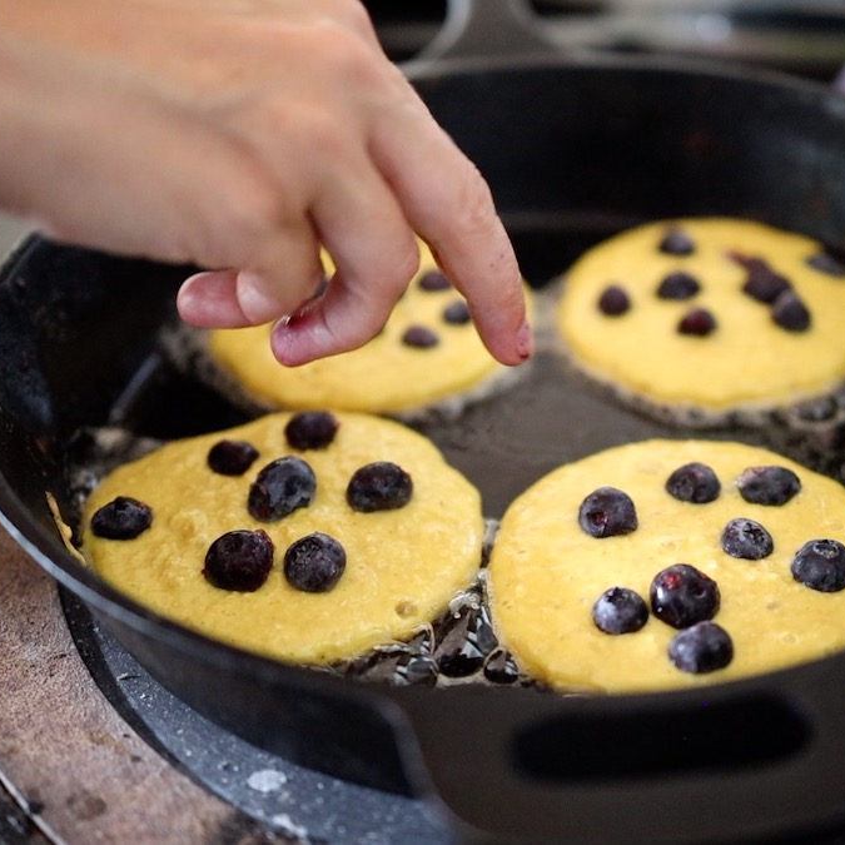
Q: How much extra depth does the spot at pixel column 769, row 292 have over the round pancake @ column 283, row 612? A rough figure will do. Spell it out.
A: Ten centimetres.
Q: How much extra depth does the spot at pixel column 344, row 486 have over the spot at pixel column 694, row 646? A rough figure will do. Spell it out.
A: Six centimetres.
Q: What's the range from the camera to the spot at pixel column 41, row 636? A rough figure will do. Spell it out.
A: Thirty-eight centimetres.
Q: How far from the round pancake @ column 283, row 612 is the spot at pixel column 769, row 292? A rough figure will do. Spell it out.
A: Seventeen centimetres.
